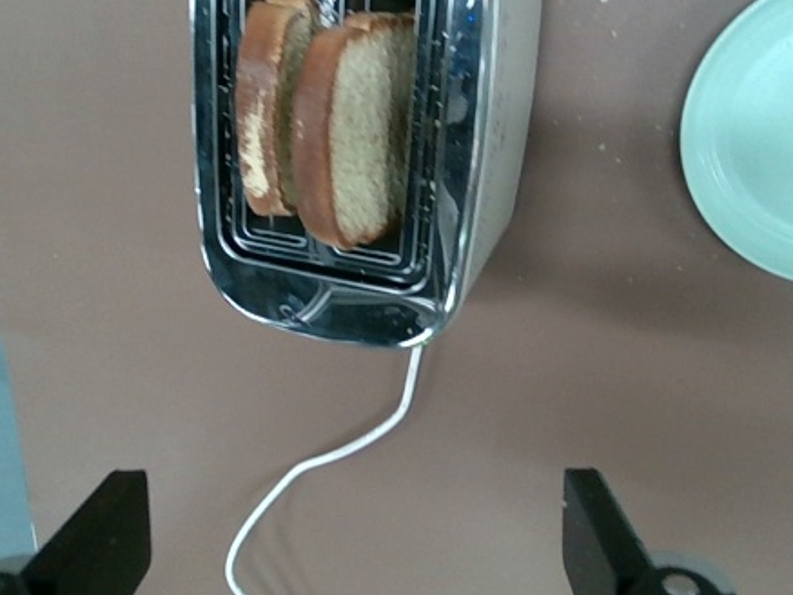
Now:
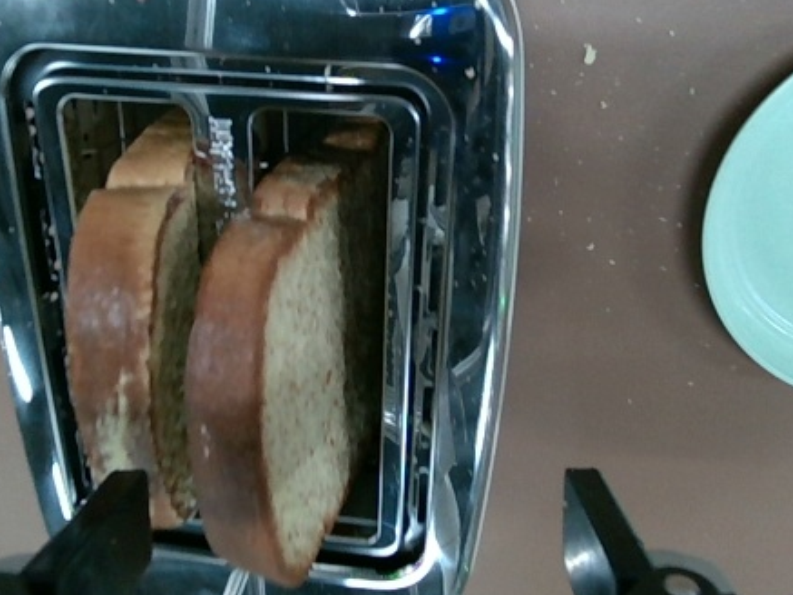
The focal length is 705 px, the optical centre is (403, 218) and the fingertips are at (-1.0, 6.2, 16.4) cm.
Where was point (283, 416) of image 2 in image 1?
[343, 131]
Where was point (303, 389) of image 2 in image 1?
[358, 128]
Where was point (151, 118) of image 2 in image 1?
out of view
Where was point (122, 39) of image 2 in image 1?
out of view
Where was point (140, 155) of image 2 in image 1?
out of view
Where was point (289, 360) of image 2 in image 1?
[350, 102]
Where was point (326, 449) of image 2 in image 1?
[370, 183]
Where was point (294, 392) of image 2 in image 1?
[351, 124]
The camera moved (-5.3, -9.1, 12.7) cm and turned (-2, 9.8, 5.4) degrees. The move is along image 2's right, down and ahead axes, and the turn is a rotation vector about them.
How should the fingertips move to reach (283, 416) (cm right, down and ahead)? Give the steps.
In image 1: (343, 131)
Lens distortion: small
Without the rotation = (343, 131) rotated by (2, -9.8, -5.4) degrees = (209, 115)
Shift in y = 115 - 416 = -301 px
Pixels from centre = 115 - 218 = -103 px
Depth = (focal length · move down - pixels from centre · move ahead) / shift = (705 · (-9.1) - (-103) · 12.7) / (-301) = (-6415.5 - (-1308.1)) / (-301) = -5107.4 / (-301) = 17.0 cm
Right of the camera = (x - centre x) · depth / focal length = (283 - 403) · 17.0 / 705 = -2.9 cm
Down from the camera = (y - centre y) · depth / focal length = (416 - 218) · 17.0 / 705 = 4.8 cm
Offset = (right, down, depth) - fingertips = (-2.9, 4.8, 17.0) - (-1.0, 6.2, 16.4) = (-1.9, -1.4, 0.6) cm
Would closing now pinch that exact spot? maybe
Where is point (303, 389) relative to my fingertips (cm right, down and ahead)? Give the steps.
In image 1: (358, 128)
Lens distortion: small
Without the rotation = (358, 128) rotated by (2, -9.8, -5.4) degrees = (224, 111)
Shift in y = 111 - 389 = -278 px
Pixels from centre = 111 - 218 = -107 px
Depth = (focal length · move down - pixels from centre · move ahead) / shift = (705 · (-9.1) - (-107) · 12.7) / (-278) = (-6415.5 - (-1358.9)) / (-278) = -5056.6 / (-278) = 18.2 cm
Right of the camera = (x - centre x) · depth / focal length = (303 - 403) · 18.2 / 705 = -2.6 cm
Down from the camera = (y - centre y) · depth / focal length = (389 - 218) · 18.2 / 705 = 4.4 cm
Offset = (right, down, depth) - fingertips = (-2.6, 4.4, 18.2) - (-1.0, 6.2, 16.4) = (-1.6, -1.8, 1.8) cm
Would closing now pinch that exact spot? no
